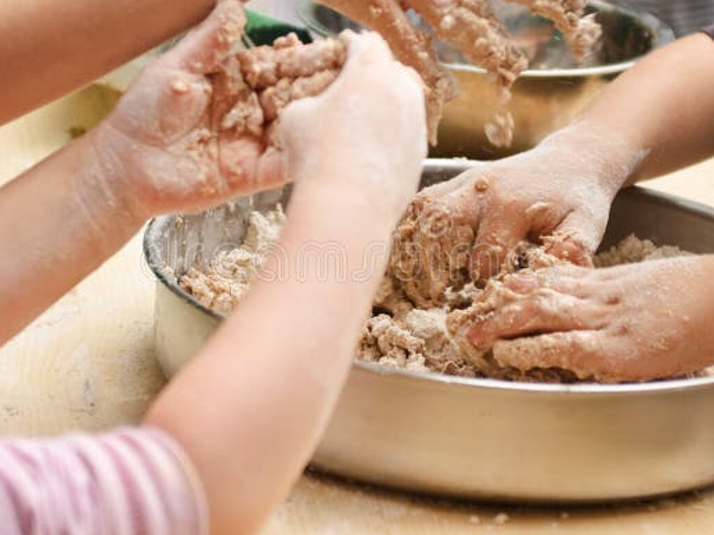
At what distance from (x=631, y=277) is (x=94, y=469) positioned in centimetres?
46

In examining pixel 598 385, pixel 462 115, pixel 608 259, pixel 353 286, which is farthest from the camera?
pixel 462 115

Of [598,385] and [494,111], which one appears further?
[494,111]

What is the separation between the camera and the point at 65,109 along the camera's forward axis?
1.31 m

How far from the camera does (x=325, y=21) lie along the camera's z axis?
132cm

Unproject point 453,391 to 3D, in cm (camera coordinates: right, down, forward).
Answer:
(6, 7, 68)

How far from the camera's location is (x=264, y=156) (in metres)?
0.68

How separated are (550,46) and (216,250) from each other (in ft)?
2.18

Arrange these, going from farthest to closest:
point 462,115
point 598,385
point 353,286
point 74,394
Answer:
point 462,115 > point 74,394 > point 598,385 > point 353,286

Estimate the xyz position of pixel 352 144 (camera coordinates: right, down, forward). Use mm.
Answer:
(-2, -62, 569)

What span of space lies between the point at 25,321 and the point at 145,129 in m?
0.15

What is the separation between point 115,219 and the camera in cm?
72

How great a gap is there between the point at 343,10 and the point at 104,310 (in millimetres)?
349

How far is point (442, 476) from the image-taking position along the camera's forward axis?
711 mm

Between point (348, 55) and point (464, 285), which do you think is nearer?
point (348, 55)

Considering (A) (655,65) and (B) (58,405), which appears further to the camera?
(A) (655,65)

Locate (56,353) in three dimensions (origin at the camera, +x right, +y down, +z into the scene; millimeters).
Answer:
(-232, 66, 876)

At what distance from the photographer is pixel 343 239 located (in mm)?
540

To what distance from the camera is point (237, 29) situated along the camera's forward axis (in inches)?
27.7

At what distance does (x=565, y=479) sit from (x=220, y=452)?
0.97ft

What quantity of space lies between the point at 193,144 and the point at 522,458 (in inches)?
11.0

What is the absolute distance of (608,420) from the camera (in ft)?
2.26

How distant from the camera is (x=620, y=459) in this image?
71 cm
